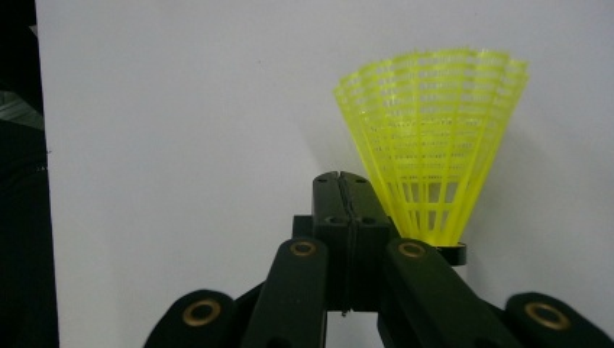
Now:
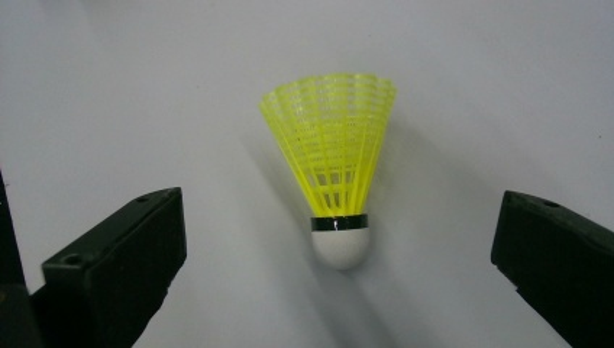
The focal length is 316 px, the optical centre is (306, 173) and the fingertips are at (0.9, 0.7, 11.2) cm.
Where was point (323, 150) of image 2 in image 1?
[418, 155]
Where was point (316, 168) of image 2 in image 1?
[404, 179]
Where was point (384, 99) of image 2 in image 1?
[513, 89]
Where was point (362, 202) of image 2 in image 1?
[462, 231]
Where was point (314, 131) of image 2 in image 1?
[409, 128]
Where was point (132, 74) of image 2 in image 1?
[187, 45]
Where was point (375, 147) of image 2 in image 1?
[490, 156]
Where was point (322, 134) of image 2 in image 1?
[419, 133]
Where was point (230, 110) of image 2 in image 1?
[296, 95]
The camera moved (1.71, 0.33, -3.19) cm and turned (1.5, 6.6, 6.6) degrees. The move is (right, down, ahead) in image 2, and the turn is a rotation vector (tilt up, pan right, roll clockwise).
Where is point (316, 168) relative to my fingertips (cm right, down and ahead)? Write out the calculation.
In image 1: (404, 179)
Lens distortion: small
Corrected for the turn = (404, 179) rotated by (-1.5, -6.6, -6.6) degrees = (366, 178)
Shift in x = 366 - 316 = 50 px
Pixels from centre = 366 - 306 = 60 px
Depth = (focal length · move right - pixels from centre · move ahead) / shift = (316 · 1.71 - 60 · (-3.19)) / 50 = (540.36 - (-191.4)) / 50 = 731.76 / 50 = 14.6 cm
Right of the camera = (x - centre x) · depth / focal length = (316 - 306) · 14.6 / 316 = 0.5 cm
Down from the camera = (y - centre y) · depth / focal length = (168 - 173) · 14.6 / 316 = -0.2 cm
Offset = (right, down, depth) - fingertips = (0.5, -0.2, 14.6) - (0.9, 0.7, 11.2) = (-0.4, -0.9, 3.4) cm
Would the fingertips close on that exact spot? no
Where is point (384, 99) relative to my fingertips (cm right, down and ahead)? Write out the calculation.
In image 1: (513, 89)
Lens distortion: small
Corrected for the turn = (513, 89) rotated by (-1.5, -6.6, -6.6) degrees = (454, 83)
Shift in x = 454 - 384 = 70 px
Pixels from centre = 454 - 306 = 148 px
Depth = (focal length · move right - pixels from centre · move ahead) / shift = (316 · 1.71 - 148 · (-3.19)) / 70 = (540.36 - (-472.12)) / 70 = 1012.48 / 70 = 14.5 cm
Right of the camera = (x - centre x) · depth / focal length = (384 - 306) · 14.5 / 316 = 3.6 cm
Down from the camera = (y - centre y) · depth / focal length = (99 - 173) · 14.5 / 316 = -3.4 cm
Offset = (right, down, depth) - fingertips = (3.6, -3.4, 14.5) - (0.9, 0.7, 11.2) = (2.7, -4.1, 3.3) cm
Would the fingertips close on that exact spot? no
